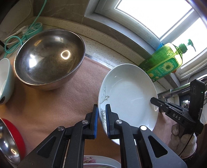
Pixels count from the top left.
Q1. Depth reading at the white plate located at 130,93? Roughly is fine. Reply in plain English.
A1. I'd estimate 179 mm.

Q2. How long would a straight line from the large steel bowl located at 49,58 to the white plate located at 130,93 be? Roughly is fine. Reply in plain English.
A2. Looks like 202 mm.

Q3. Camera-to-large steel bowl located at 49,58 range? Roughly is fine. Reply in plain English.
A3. Roughly 136 mm.

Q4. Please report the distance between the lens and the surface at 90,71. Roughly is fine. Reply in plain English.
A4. Looks like 203 mm.

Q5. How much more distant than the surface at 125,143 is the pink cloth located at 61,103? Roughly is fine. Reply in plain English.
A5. The pink cloth located at 61,103 sits 101 mm further back.

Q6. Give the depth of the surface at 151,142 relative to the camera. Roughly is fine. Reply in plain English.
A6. 48 mm, roughly.

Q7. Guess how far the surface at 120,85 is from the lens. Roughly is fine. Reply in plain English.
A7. 169 mm from the camera.

